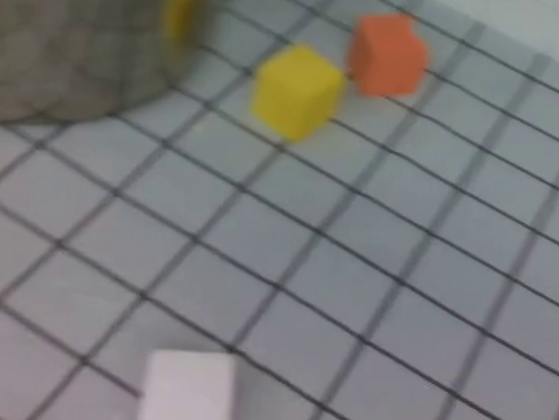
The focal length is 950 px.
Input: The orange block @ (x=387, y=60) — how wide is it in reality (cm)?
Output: Just about 4.8 centimetres.
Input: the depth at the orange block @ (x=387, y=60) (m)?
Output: 0.552 metres, roughly.
